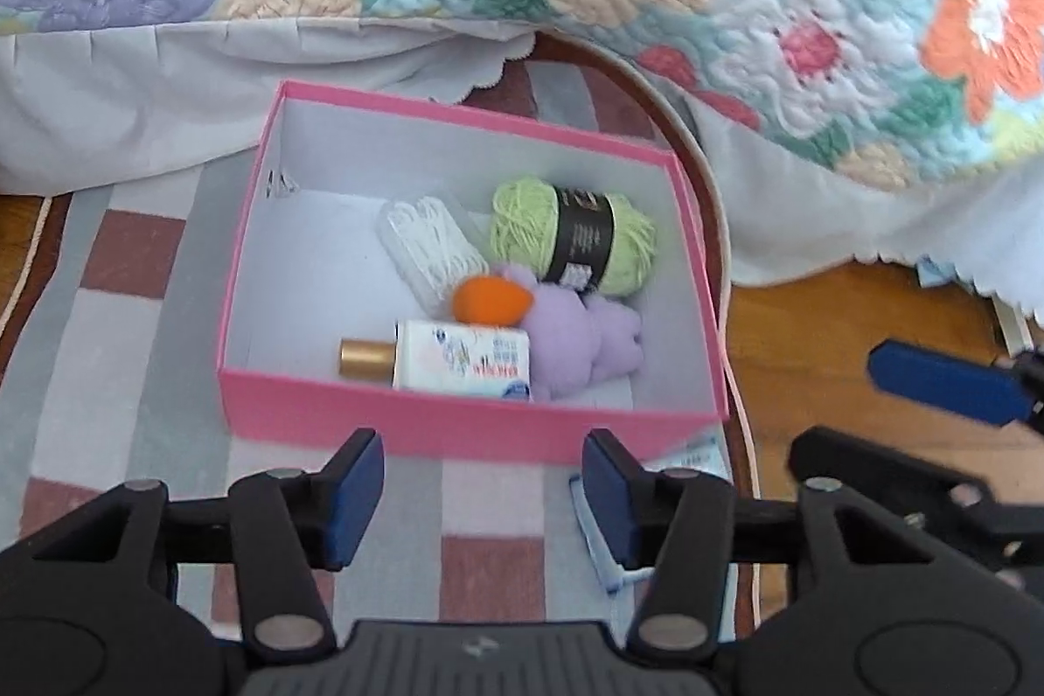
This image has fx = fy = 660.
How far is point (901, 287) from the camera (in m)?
0.657
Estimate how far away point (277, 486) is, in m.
0.095
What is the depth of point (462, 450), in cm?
39.1
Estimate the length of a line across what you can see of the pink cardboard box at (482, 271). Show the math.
Actual size ≈ 22.6 cm
Endpoints: (463, 458), (498, 115)
Apparent size = √((498 - 463)² + (458 - 115)²) = 345 px
